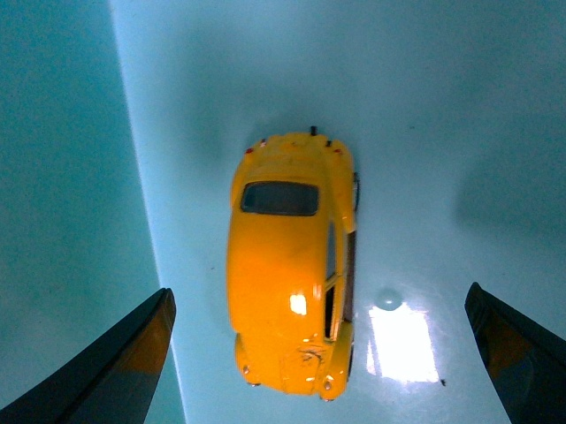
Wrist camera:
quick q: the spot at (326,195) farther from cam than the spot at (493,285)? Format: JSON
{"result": false}
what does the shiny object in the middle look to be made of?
Glossy plastic or painted metal
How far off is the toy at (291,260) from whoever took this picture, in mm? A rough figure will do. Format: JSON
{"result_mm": 103}
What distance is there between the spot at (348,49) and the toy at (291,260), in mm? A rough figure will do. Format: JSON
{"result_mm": 79}
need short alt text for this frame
An orange toy car on a smooth blue surface, between two dark gripper fingers.
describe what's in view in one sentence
A wrist or gripper camera looks down at an orange toy car with dark windows on a pale blue surface, with a bright reflection beside it and gripper tips at the lower corners.
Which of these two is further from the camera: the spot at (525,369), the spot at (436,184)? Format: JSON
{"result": "spot at (436,184)"}
